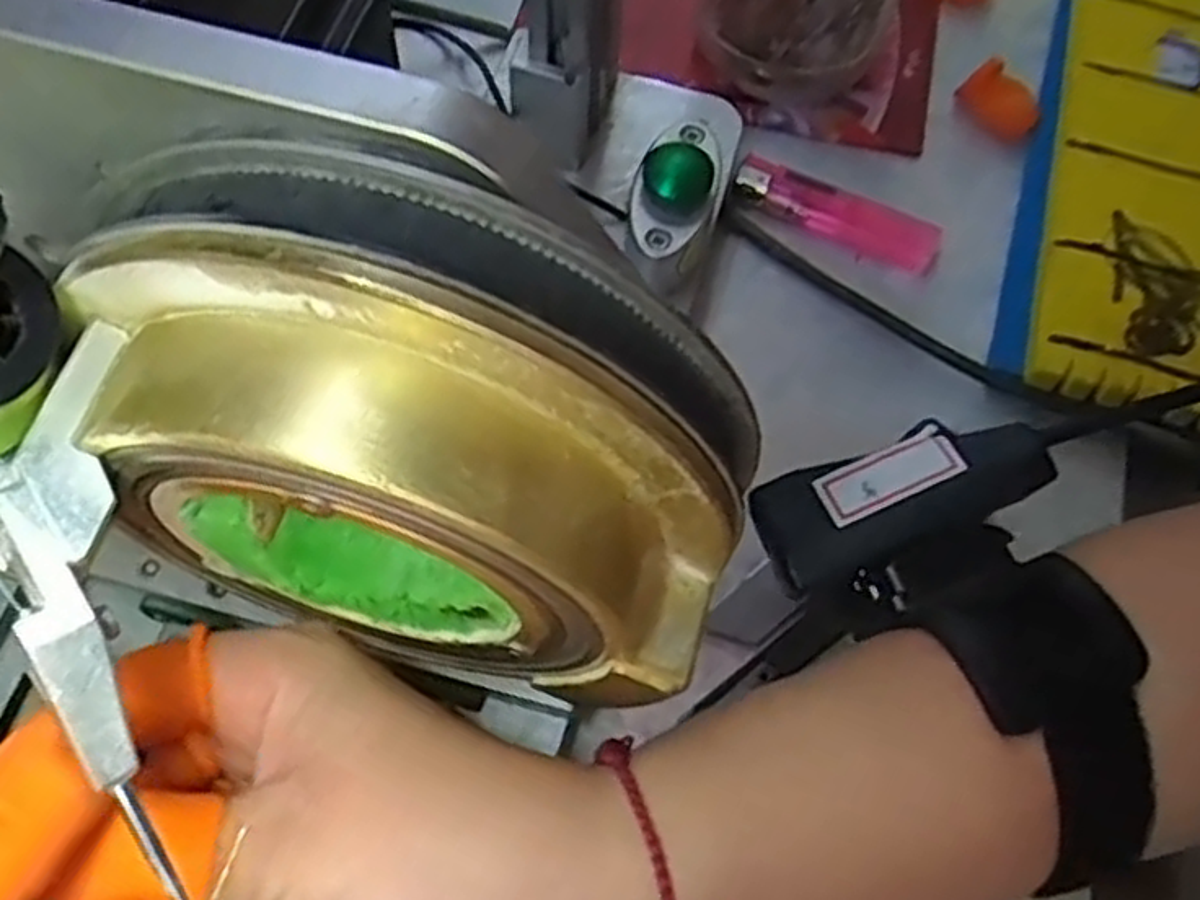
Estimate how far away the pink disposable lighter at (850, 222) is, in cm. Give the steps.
Opposite edges: (734, 177), (936, 257)
True span ≈ 8.0 cm
Span in pixels = √((936 − 734)² + (257 − 177)²) = 217 px
Focal length ≈ 1060 px
Depth = focal length × true span ÷ span in pixels = 1060 × 8.0 ÷ 217 = 39.1 cm
